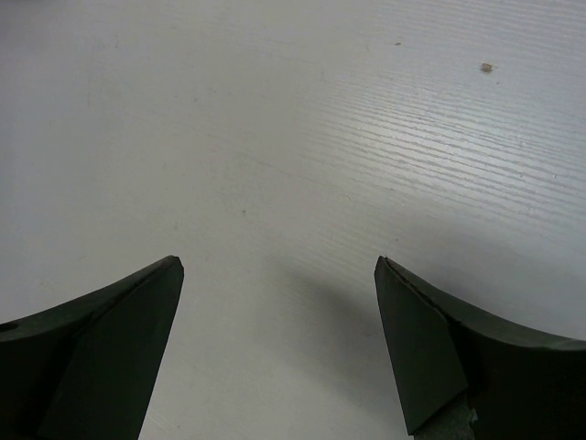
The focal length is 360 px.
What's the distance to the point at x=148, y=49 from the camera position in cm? 31.3 cm
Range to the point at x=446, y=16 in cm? 21.4 cm
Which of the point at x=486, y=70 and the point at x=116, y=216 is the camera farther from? The point at x=116, y=216
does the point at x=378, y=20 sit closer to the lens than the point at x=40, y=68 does Yes
